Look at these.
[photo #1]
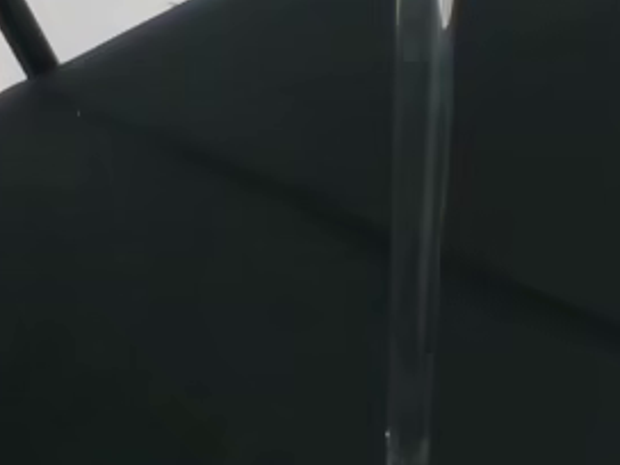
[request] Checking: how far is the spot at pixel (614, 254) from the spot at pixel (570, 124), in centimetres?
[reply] Approximately 10.7 centimetres.
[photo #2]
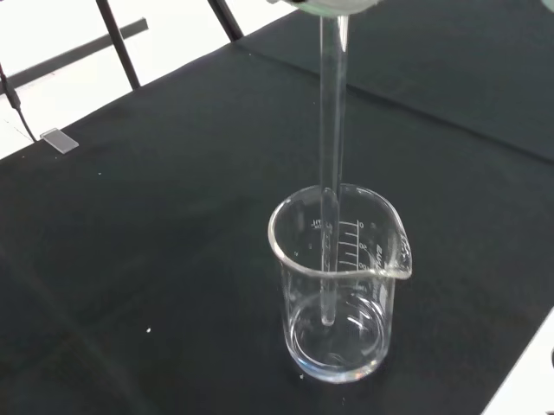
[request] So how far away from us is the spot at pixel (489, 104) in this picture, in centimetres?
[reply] 50.6 centimetres, roughly.
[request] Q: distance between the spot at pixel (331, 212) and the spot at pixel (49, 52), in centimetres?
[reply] They're about 232.1 centimetres apart.
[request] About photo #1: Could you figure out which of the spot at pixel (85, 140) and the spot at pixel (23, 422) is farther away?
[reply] The spot at pixel (85, 140), it's more distant.
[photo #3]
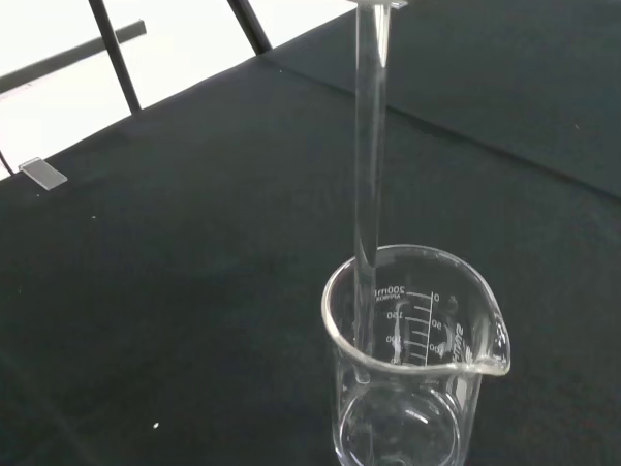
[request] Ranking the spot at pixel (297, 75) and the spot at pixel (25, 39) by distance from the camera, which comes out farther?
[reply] The spot at pixel (25, 39) lies farther out.
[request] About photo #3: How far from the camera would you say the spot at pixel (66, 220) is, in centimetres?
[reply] I'd say 45.1 centimetres.
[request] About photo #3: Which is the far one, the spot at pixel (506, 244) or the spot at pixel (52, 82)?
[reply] The spot at pixel (52, 82) is further.
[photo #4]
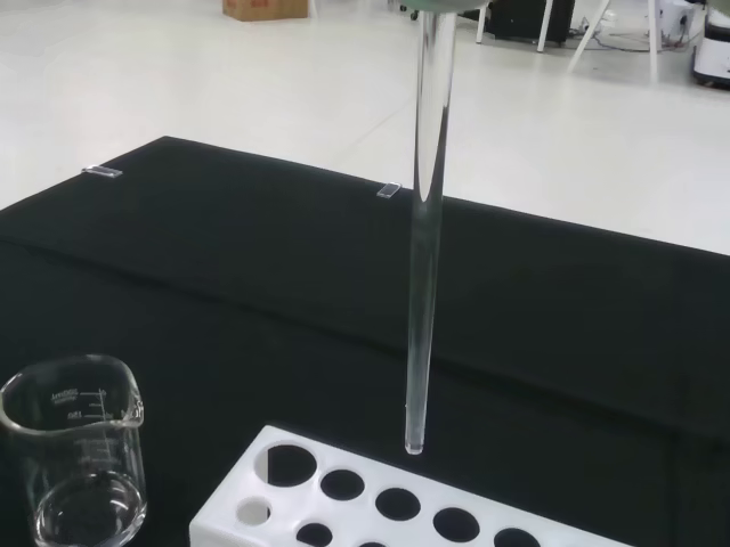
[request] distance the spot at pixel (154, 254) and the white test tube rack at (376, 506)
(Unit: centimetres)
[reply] About 44.2 centimetres apart.
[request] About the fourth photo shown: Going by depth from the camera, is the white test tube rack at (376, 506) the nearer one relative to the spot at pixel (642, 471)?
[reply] Yep.
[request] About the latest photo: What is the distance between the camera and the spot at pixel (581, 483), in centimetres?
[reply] Looks like 46.9 centimetres.
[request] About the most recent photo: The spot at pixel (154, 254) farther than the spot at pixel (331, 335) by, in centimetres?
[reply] Just about 10.0 centimetres.
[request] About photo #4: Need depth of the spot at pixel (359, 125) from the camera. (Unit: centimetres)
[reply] Close to 359.2 centimetres.
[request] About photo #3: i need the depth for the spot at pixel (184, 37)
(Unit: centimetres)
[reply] Depth: 248.8 centimetres.
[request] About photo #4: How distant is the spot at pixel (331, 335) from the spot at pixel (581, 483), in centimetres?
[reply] Somewhere around 23.4 centimetres.
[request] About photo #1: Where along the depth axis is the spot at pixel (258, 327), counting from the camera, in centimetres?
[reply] Depth: 54.3 centimetres.
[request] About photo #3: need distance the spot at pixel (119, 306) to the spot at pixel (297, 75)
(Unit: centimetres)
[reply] Around 30.5 centimetres, point to point.
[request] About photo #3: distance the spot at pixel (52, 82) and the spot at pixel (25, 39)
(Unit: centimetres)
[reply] ~17.8 centimetres
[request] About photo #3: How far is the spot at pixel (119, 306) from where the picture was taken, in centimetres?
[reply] It's roughly 38.6 centimetres from the lens.
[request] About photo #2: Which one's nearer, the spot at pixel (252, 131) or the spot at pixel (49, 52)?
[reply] the spot at pixel (252, 131)
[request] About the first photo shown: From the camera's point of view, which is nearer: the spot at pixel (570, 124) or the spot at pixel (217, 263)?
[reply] The spot at pixel (217, 263) is nearer.
